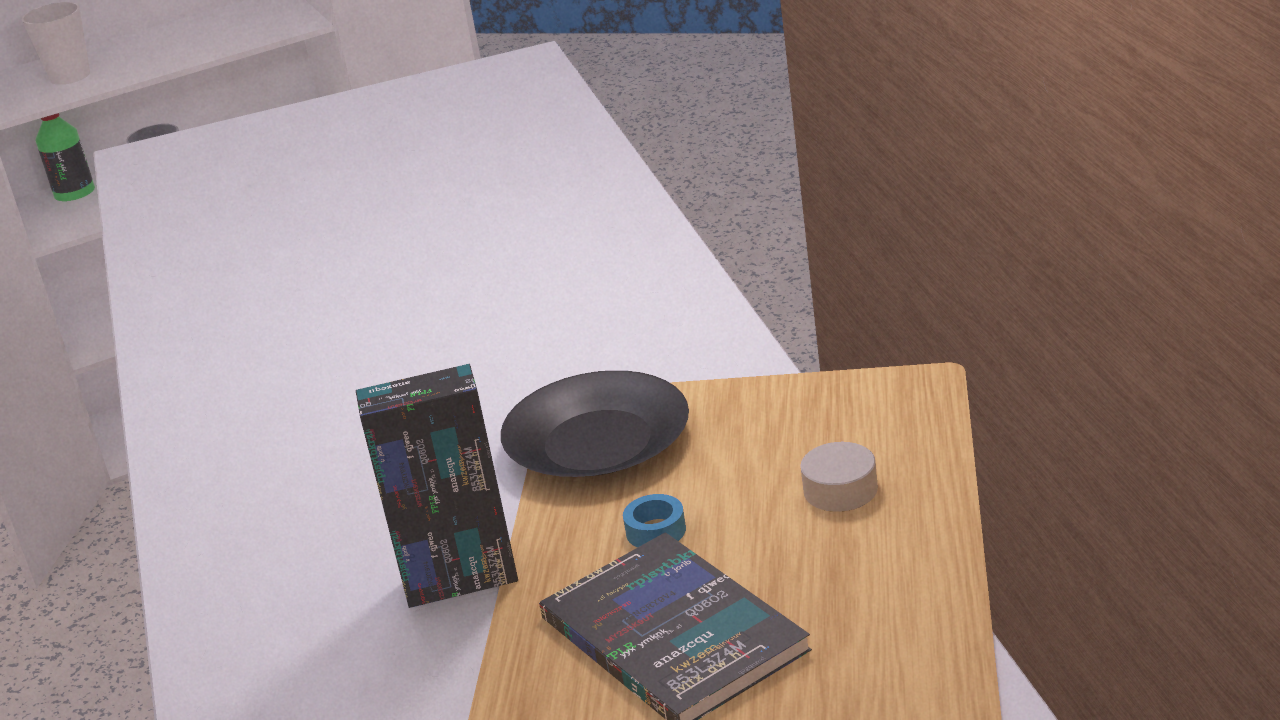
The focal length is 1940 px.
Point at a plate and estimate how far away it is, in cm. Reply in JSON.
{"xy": [594, 423], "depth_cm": 167.4}
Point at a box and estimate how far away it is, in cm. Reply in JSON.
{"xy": [437, 484], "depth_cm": 144.4}
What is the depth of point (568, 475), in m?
1.579
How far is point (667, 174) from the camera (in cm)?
400.8
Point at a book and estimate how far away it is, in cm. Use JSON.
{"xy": [674, 629], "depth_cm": 140.4}
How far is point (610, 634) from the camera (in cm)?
140.9
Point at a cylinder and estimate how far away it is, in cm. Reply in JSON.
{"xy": [839, 476], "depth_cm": 151.6}
